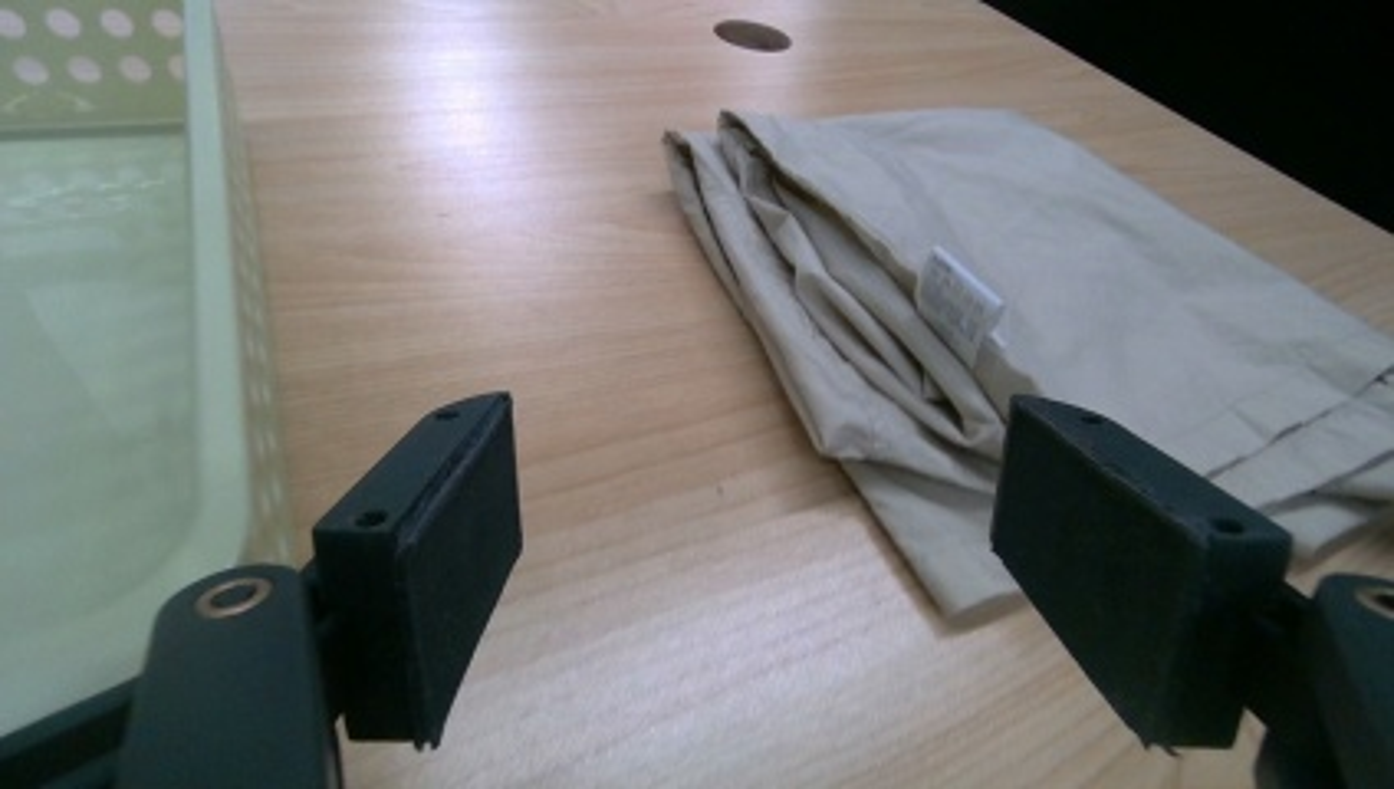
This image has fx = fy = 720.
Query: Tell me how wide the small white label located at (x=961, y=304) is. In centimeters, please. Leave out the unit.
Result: 2.5
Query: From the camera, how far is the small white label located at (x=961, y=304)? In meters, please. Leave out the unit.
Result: 0.192
